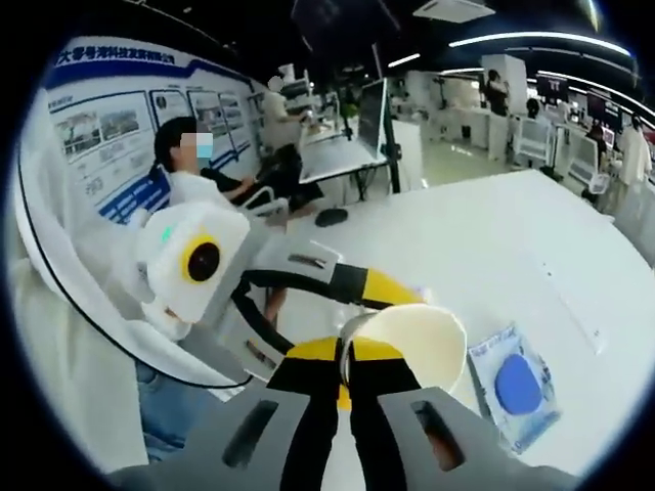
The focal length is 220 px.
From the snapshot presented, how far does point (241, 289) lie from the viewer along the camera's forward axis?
142mm

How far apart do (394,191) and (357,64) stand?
4547mm

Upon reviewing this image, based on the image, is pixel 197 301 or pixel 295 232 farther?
pixel 295 232

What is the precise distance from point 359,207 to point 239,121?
4.21m

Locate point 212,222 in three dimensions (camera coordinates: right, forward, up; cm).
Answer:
(-6.5, 9.9, 0.9)

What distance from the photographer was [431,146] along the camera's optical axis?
3787 mm

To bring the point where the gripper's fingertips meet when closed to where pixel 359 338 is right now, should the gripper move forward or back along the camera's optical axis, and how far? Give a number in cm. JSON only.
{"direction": "back", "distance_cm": 2.9}

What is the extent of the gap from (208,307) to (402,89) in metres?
5.63

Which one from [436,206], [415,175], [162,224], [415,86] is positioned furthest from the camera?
[415,86]

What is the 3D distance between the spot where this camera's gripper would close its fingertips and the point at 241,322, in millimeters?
78

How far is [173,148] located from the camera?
1.924 feet

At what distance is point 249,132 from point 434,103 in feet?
13.84

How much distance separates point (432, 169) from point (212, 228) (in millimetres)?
3287

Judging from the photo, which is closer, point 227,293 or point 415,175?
point 227,293

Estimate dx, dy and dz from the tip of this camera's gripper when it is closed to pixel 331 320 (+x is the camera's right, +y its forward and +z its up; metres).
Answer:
(-0.025, 0.256, -0.096)

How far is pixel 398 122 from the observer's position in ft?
6.88

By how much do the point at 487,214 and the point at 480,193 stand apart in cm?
14.2

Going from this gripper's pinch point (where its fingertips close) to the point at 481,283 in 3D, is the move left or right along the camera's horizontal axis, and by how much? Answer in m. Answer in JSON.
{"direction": "right", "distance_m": 0.275}

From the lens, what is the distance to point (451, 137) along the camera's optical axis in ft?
13.10

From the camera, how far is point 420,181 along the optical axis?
2139 millimetres

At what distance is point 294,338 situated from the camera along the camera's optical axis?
36.5cm

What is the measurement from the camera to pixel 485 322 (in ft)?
0.97

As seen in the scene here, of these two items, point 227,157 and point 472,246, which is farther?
point 227,157

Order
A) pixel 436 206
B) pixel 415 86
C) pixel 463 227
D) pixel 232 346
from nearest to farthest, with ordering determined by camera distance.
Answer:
pixel 232 346, pixel 463 227, pixel 436 206, pixel 415 86

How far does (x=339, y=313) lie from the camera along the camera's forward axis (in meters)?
0.39

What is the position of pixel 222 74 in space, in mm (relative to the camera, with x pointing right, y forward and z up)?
(-2227, 2796, 3169)

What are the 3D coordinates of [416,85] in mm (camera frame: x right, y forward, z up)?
(1826, 3940, 3635)
